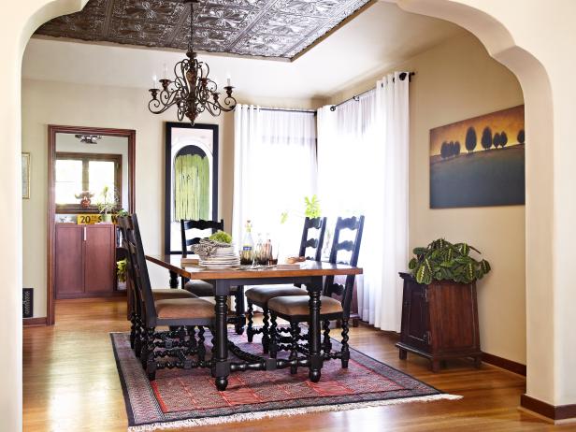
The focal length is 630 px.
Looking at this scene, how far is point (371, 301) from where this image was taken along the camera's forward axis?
246 inches

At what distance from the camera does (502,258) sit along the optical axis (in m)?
4.56

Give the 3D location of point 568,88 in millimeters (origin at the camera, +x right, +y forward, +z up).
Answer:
(1563, 3531, 712)

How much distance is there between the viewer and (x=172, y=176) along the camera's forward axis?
7.26m

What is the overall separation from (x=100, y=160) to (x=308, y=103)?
421 centimetres

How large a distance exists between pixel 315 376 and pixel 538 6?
103 inches

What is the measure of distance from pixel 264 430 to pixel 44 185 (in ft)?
14.5

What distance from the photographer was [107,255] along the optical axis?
9094 mm

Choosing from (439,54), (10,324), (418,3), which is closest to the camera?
(10,324)

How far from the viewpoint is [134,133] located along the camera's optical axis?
7133mm

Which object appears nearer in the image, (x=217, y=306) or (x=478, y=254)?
(x=217, y=306)

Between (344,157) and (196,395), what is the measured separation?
3.75 meters

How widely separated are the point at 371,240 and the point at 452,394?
2560mm

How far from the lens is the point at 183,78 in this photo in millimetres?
4699

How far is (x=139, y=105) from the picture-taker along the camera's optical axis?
7.14 meters

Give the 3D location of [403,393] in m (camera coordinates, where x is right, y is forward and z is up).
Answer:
(0.71, 3.88, -1.09)

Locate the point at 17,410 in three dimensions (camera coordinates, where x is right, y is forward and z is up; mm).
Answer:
(-1154, 2697, -827)

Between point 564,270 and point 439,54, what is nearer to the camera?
point 564,270

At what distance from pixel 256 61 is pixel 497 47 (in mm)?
3015

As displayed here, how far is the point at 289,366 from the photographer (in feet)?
13.7

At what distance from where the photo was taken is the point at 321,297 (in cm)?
441

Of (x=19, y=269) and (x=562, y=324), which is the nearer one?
(x=19, y=269)

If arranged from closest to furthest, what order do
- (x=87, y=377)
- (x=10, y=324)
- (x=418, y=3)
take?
(x=10, y=324) < (x=418, y=3) < (x=87, y=377)
